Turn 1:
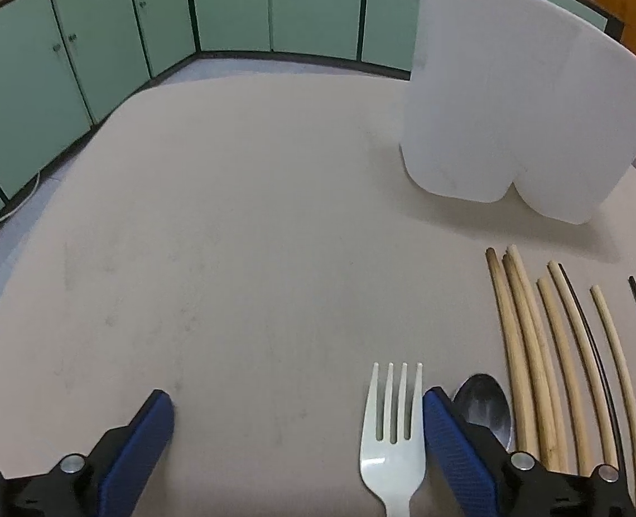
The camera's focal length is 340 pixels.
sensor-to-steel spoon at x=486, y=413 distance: 10.2 centimetres
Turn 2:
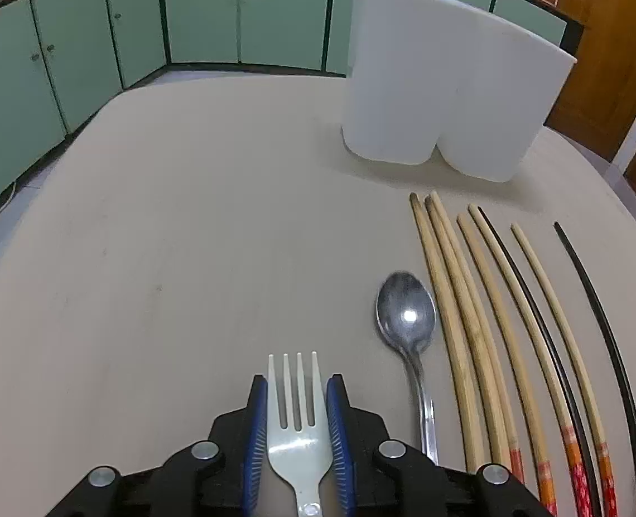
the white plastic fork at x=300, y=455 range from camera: 10.2 centimetres
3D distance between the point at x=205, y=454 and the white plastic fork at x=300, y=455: 4.4 centimetres
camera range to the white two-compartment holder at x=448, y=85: 16.6 centimetres
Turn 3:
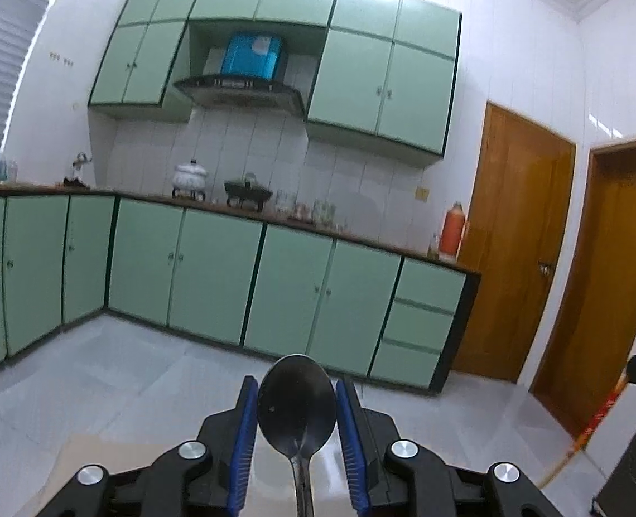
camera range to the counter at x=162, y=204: 175.2 centimetres
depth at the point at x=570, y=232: 213.0 centimetres
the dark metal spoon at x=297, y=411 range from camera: 11.2 centimetres
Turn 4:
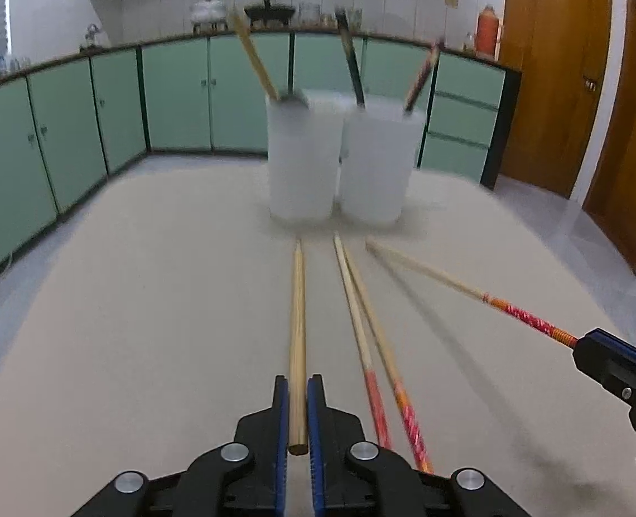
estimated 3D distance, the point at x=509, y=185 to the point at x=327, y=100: 222.8 centimetres
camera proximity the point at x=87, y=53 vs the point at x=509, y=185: the point at x=87, y=53
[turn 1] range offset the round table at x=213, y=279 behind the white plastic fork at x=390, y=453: 4.0 centimetres
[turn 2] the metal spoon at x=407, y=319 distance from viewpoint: 14.5 centimetres
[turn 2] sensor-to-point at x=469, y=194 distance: 22.2 centimetres
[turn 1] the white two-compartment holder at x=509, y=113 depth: 13.4 centimetres
